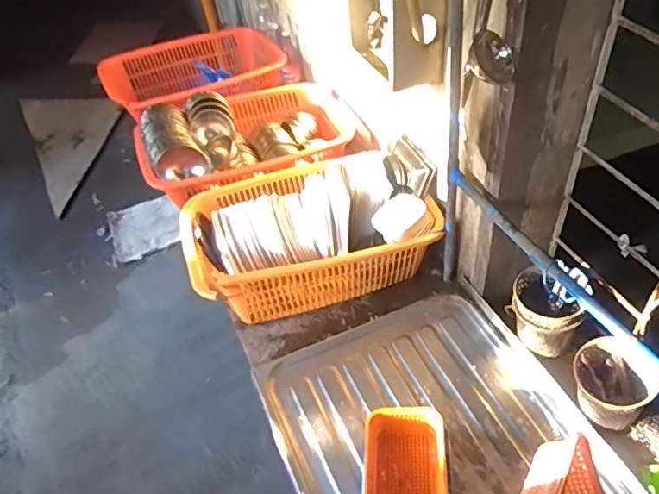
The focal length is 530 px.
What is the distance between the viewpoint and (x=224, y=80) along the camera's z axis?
5.448 ft

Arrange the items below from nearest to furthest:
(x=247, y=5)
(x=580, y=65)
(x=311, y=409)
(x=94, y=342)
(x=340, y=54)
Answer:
(x=580, y=65), (x=311, y=409), (x=340, y=54), (x=94, y=342), (x=247, y=5)

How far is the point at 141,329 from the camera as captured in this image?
2124 mm

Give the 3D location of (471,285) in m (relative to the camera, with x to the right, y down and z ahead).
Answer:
(0.312, 0.085, 1.121)

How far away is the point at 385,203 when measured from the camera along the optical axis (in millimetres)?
1141

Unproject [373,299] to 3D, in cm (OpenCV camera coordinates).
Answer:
(10.3, 12.0, 118.3)

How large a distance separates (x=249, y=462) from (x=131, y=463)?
0.40 m

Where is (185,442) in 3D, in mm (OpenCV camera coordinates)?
(-466, 648, 1768)

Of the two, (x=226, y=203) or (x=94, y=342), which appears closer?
(x=226, y=203)

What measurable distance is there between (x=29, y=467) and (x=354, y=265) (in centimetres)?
140.2

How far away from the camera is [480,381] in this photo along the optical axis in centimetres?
99.0

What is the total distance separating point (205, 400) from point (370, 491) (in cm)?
115.7

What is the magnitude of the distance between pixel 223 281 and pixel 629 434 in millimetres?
797

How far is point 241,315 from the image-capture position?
3.819ft

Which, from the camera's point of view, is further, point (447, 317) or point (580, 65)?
point (447, 317)

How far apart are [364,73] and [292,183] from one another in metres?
0.56

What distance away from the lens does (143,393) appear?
192.0 centimetres

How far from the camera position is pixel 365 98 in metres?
1.69

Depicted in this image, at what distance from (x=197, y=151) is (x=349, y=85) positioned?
0.58 metres

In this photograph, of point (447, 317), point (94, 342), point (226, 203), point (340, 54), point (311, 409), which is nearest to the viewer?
point (311, 409)

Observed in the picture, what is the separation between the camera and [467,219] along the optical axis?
1.06 m

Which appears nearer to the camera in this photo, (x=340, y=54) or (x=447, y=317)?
(x=447, y=317)

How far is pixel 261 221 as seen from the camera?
1187mm
